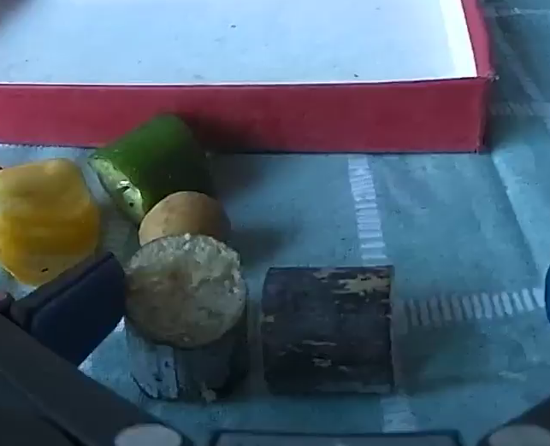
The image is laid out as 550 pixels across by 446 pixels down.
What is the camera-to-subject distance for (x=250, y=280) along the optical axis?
207 millimetres

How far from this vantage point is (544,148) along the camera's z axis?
0.807 feet

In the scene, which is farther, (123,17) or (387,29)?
(123,17)

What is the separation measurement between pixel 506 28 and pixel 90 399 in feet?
1.07

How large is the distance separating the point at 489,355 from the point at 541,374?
0.66 inches

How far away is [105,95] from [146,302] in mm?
115

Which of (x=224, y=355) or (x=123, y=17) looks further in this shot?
(x=123, y=17)

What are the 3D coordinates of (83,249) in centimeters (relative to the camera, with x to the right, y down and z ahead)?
(-6.3, 1.0, 20.4)

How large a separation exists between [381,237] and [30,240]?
11.6cm

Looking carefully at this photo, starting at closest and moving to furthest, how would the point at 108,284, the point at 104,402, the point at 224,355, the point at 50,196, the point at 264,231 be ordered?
1. the point at 104,402
2. the point at 108,284
3. the point at 224,355
4. the point at 50,196
5. the point at 264,231

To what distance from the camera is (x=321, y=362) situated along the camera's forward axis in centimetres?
15.8

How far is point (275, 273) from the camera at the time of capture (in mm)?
167

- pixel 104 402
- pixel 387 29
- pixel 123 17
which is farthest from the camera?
pixel 123 17

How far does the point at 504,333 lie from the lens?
0.18m

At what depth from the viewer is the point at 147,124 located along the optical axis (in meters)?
0.23

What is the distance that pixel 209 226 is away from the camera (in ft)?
0.65

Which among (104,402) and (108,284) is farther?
(108,284)

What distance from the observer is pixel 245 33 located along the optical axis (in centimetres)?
33.8

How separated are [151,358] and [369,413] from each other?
59mm

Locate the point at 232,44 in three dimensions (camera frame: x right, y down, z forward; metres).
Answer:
(-0.024, -0.094, 0.330)

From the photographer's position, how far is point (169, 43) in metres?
0.34

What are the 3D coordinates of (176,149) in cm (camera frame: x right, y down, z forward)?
(-3.5, -2.5, 22.3)

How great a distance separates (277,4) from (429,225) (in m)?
0.20
